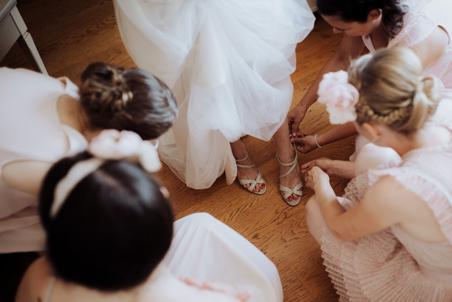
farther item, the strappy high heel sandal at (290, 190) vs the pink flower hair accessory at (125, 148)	strappy high heel sandal
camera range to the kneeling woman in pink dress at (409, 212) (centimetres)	123
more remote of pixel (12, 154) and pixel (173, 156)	pixel (173, 156)
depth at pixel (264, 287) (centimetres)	136
